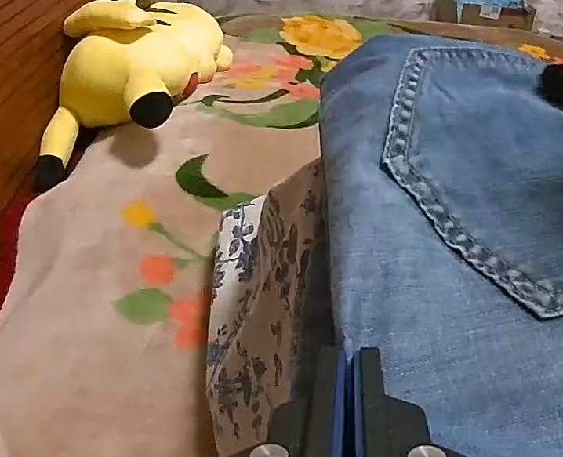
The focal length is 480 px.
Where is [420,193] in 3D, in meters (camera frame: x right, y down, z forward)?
(0.045, -0.012, 0.155)

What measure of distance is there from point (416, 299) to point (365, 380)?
0.120 ft

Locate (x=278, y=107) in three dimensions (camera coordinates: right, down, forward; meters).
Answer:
(-0.007, -0.199, 0.786)

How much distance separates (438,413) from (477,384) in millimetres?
13

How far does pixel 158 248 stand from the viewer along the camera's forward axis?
1.706 ft

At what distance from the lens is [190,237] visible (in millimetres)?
528

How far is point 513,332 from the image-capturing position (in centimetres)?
11.9

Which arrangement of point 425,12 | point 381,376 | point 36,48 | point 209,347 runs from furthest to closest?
1. point 425,12
2. point 36,48
3. point 209,347
4. point 381,376

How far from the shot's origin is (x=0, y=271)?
55.6 cm

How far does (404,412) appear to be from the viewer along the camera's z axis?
93mm

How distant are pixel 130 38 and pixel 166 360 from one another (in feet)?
1.676

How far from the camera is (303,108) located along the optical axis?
2.633ft

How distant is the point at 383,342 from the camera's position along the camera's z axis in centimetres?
12.1

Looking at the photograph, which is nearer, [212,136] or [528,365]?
[528,365]

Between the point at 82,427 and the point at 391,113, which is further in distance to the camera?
the point at 82,427

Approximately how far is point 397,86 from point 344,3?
1.789 m

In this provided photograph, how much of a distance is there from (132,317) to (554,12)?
79.32 inches

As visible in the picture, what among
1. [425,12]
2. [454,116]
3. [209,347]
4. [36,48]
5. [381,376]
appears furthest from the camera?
[425,12]

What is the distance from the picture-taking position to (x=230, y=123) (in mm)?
712

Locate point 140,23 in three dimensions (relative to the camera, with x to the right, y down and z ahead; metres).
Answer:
(-0.232, -0.324, 0.705)

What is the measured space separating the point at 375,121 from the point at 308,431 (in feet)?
0.405

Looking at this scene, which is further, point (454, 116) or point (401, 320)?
point (454, 116)

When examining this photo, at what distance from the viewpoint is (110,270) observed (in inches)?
20.08
